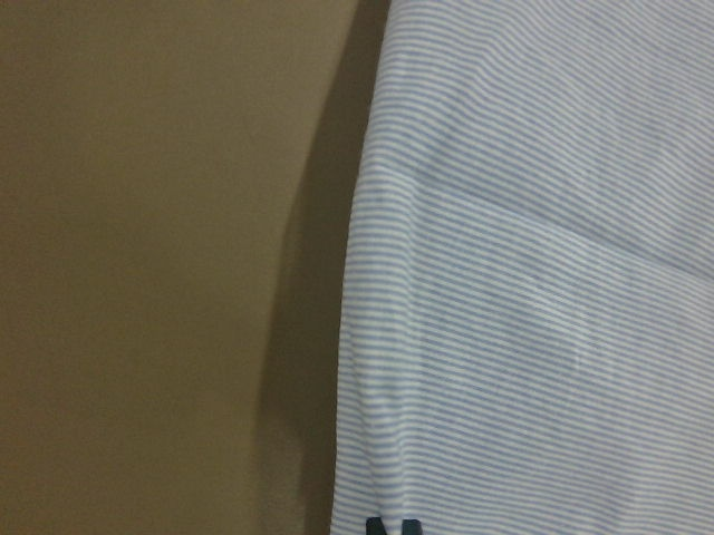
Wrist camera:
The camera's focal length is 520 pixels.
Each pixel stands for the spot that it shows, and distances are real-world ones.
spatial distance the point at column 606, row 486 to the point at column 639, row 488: 1.5 cm
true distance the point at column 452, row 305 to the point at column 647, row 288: 8.2 cm
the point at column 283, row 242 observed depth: 17.4 cm
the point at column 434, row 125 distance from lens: 16.1 cm
